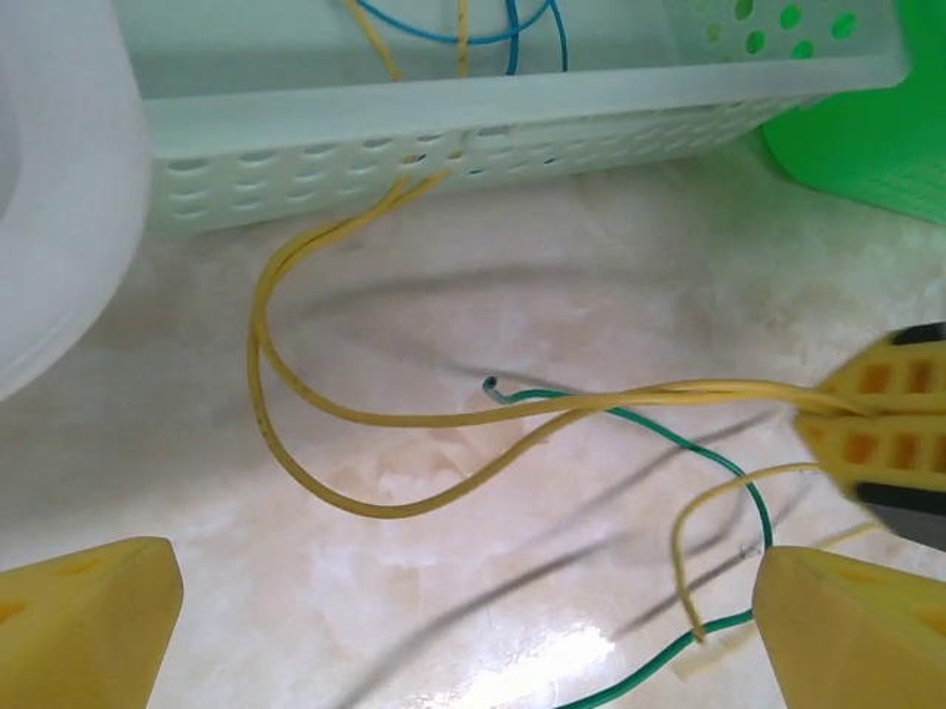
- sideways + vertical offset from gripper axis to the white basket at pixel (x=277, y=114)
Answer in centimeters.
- Left by 3.5 centimeters, up by 6.6 centimeters.
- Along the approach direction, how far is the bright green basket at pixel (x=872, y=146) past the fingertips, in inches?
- Around 7.2 inches.
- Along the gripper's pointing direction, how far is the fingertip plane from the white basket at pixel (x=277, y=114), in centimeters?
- Around 4.3 centimeters.
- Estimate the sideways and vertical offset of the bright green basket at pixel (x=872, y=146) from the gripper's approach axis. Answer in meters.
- Right by 0.166 meters, up by 0.047 meters.
